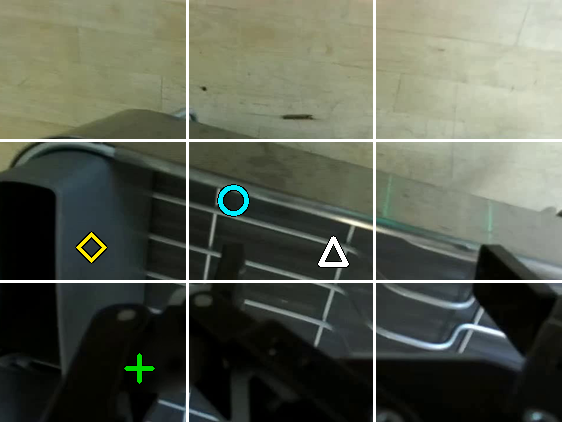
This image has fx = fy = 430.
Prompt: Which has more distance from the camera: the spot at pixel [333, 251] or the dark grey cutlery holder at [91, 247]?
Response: spot at pixel [333, 251]

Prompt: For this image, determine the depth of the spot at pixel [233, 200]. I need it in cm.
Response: 27.5

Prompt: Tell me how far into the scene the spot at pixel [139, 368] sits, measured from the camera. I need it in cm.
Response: 9.4

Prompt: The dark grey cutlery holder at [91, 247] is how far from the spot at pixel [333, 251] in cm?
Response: 14.5

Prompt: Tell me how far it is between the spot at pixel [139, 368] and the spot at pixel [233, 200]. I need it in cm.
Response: 18.6

